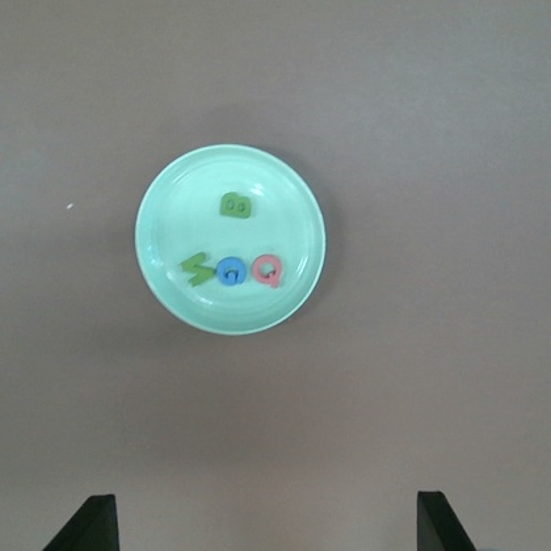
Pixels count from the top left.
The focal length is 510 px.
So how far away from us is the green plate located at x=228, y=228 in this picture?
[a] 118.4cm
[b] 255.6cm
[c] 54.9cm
c
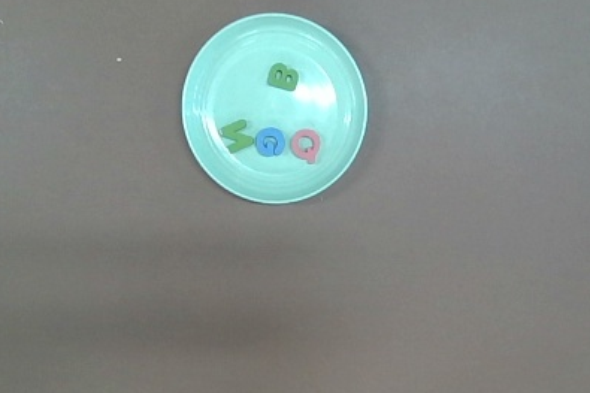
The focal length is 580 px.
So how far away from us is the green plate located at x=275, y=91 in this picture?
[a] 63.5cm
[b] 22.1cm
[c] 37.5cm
a
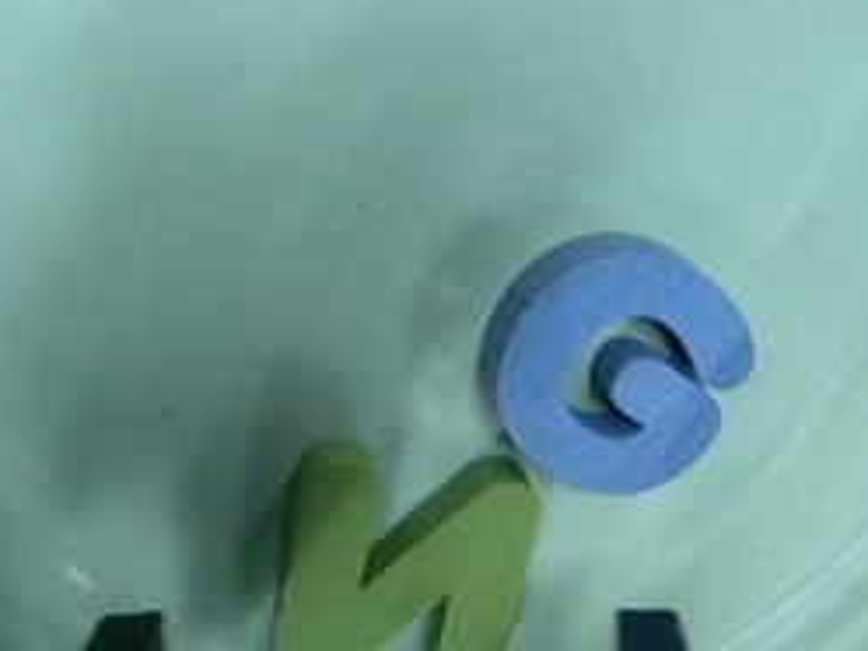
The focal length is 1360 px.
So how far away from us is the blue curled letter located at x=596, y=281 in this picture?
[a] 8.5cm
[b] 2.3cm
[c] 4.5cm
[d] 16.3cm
d
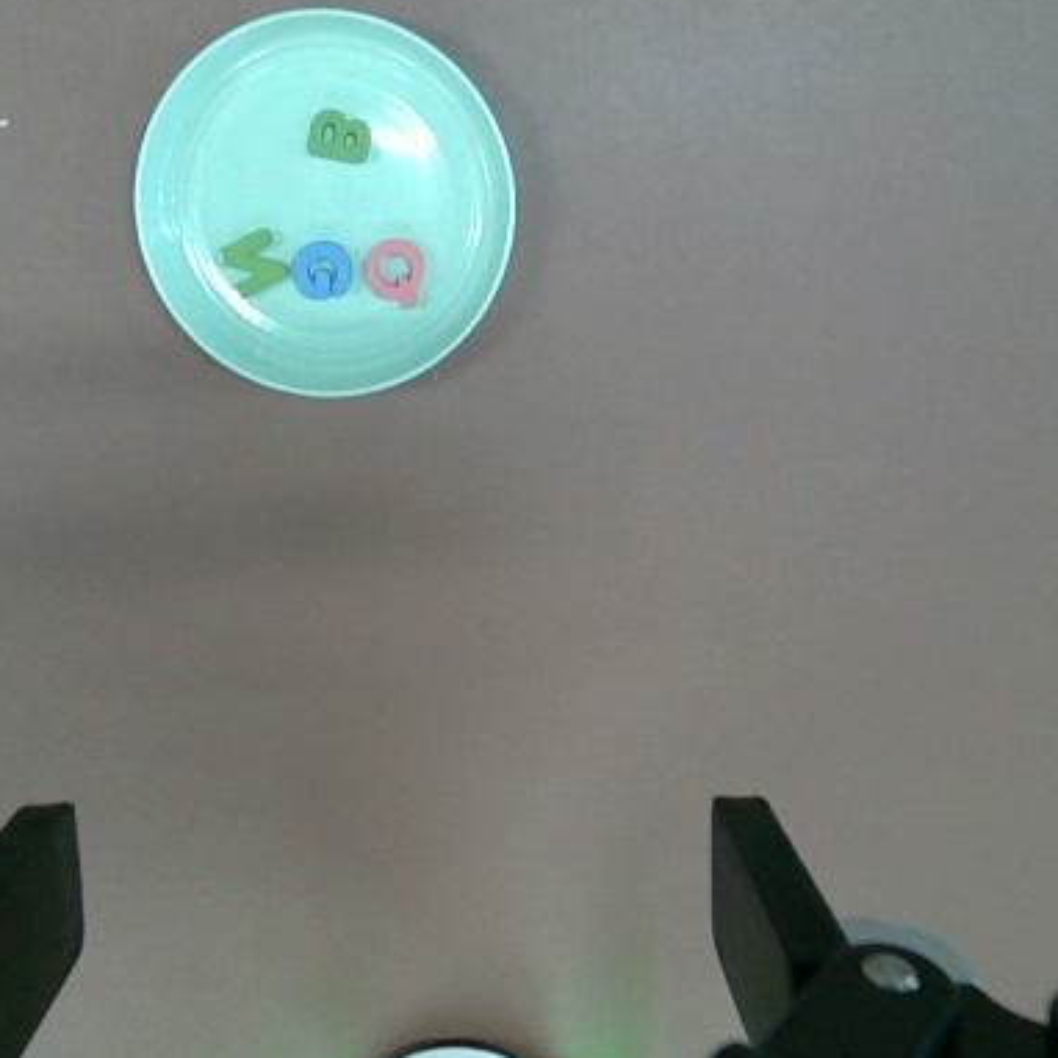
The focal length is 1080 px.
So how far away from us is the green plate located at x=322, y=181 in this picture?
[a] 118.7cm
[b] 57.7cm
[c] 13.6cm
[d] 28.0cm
b
